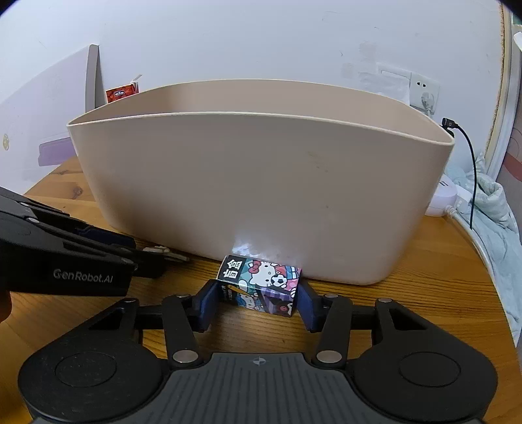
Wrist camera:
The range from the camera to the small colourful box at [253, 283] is 13.1 centimeters.
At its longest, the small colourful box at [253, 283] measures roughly 4.5 centimeters.
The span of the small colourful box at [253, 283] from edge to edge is 3.2 centimeters.
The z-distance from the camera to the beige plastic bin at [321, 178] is 11.0 centimeters.
